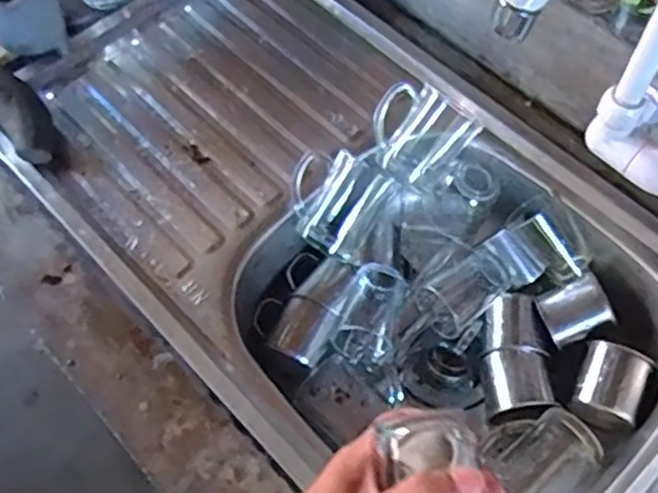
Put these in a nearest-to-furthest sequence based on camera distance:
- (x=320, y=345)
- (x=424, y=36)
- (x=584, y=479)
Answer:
(x=584, y=479), (x=320, y=345), (x=424, y=36)

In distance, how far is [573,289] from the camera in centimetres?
67.3

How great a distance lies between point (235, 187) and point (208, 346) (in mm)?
167

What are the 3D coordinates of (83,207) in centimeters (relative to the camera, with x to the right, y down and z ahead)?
(-23.8, -3.7, 71.5)

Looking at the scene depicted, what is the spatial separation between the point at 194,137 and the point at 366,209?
196mm

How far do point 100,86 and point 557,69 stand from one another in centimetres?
49.8

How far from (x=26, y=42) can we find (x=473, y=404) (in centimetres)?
60.6

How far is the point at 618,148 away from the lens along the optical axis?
577 millimetres

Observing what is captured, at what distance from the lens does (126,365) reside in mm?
632

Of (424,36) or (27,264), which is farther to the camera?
(424,36)

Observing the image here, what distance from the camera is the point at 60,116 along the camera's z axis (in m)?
0.791

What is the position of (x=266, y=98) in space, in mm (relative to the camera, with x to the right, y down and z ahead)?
(-65, -160, 777)

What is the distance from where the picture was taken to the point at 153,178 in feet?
2.383

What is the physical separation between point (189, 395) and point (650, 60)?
1.498 feet

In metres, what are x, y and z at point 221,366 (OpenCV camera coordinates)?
(-0.091, 0.105, 0.618)

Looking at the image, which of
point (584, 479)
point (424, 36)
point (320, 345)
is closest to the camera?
point (584, 479)

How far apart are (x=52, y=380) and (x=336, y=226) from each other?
1.076 metres

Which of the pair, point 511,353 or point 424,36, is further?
point 424,36

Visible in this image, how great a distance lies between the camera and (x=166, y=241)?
690 millimetres

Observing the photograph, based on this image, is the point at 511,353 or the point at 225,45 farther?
the point at 225,45

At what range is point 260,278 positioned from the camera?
2.323 ft

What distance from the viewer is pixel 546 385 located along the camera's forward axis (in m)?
0.649

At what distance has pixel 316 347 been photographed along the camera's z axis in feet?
2.249
